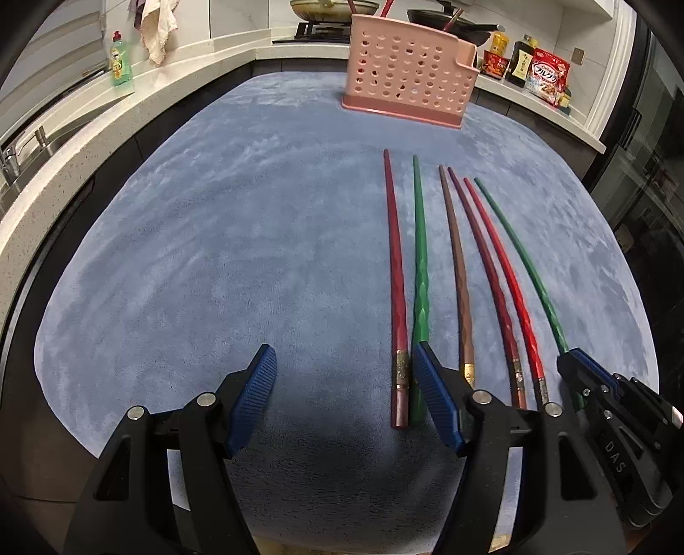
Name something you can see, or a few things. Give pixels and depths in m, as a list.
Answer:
- pink perforated holder (409, 81): 0.270 m

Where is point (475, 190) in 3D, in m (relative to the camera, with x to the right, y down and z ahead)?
(0.131, -0.086, 0.228)

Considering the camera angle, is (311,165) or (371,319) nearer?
(371,319)

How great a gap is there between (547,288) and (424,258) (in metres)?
0.118

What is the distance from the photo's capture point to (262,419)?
10.7 cm

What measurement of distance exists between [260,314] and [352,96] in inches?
12.56

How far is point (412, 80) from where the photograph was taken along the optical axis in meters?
0.268

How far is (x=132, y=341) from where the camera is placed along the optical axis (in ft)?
0.383

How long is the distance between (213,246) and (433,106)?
0.339 m

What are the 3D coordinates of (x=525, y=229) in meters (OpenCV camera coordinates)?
(0.176, -0.045, 0.206)

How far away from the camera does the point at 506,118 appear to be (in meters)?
0.457

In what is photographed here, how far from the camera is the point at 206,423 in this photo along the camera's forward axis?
2.44 inches

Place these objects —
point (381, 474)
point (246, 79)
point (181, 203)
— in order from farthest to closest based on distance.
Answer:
point (246, 79), point (181, 203), point (381, 474)

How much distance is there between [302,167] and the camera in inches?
8.43

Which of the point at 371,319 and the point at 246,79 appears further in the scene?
the point at 246,79

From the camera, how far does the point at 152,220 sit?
169mm

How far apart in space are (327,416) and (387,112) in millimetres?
363

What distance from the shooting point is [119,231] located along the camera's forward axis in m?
0.161
